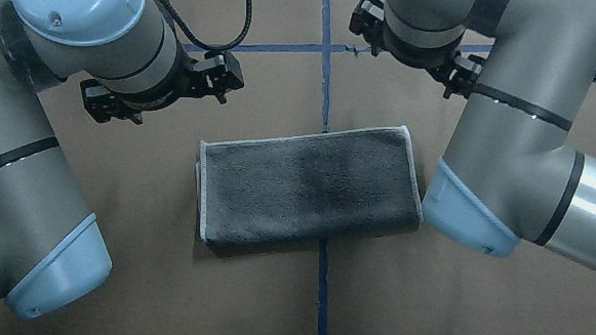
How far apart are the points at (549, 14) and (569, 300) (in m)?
0.417
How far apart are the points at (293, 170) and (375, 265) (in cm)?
14.4
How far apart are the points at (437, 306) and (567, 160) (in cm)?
34.0
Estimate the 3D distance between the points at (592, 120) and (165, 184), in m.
0.513
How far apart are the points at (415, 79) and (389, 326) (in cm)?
30.0
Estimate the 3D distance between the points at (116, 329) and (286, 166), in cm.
25.6
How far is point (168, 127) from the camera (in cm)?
85.7
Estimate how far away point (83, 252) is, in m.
0.497
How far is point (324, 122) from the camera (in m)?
0.861
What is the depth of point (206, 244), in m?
0.806
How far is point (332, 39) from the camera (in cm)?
89.9
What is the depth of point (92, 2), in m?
0.454
